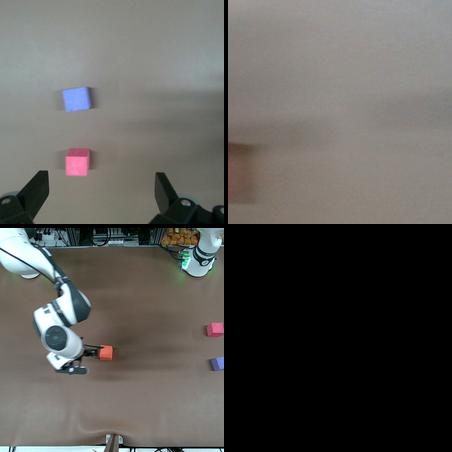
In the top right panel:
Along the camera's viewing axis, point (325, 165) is 34.9 centimeters out.
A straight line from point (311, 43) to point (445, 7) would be 11.6 centimeters long.
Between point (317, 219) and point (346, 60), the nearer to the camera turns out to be point (346, 60).
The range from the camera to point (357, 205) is 36.4 centimeters.
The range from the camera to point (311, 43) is 31.1 centimeters.
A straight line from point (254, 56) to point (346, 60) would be 8.2 centimeters long.
